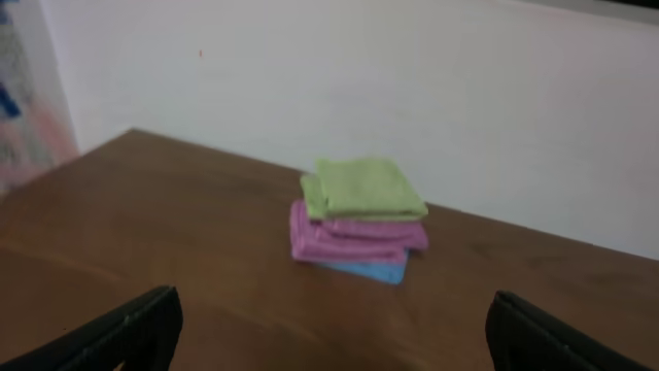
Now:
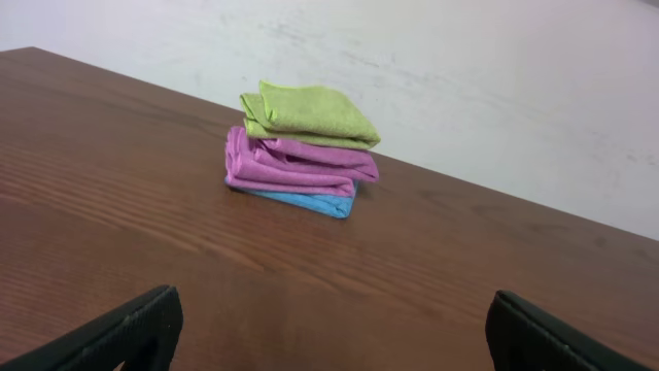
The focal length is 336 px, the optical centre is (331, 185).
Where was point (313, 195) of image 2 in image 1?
[368, 264]
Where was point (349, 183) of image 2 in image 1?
[400, 252]
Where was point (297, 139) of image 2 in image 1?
[351, 218]
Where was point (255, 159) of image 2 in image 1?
[316, 238]
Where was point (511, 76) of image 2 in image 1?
[568, 123]
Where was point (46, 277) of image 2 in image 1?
hidden
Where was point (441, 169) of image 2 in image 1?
[498, 214]
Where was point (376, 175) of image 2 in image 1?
[425, 243]
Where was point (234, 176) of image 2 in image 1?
[298, 253]
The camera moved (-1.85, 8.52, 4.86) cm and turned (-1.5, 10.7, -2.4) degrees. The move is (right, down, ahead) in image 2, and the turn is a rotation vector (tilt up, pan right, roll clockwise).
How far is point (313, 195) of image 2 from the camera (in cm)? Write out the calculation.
Match in image 1: (368, 264)
Lens distortion: small
Corrected for the turn = (368, 264) rotated by (1.5, -10.7, 2.4) degrees = (302, 255)
Disparity in y = 255 - 195 = 60 px
Pixels from centre = 255 - 185 = 70 px
Depth = (focal length * move down - pixels from centre * move ahead) / disparity = (336 * 8.52 - 70 * 4.86) / 60 = (2862.72 - 340.2) / 60 = 2522.52 / 60 = 42.0 cm
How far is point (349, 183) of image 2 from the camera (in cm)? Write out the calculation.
Match in image 1: (400, 252)
Lens distortion: small
Corrected for the turn = (400, 252) rotated by (1.5, -10.7, 2.4) degrees = (334, 243)
Disparity in y = 243 - 183 = 60 px
Pixels from centre = 243 - 185 = 58 px
Depth = (focal length * move down - pixels from centre * move ahead) / disparity = (336 * 8.52 - 58 * 4.86) / 60 = (2862.72 - 281.88) / 60 = 2580.84 / 60 = 43.0 cm
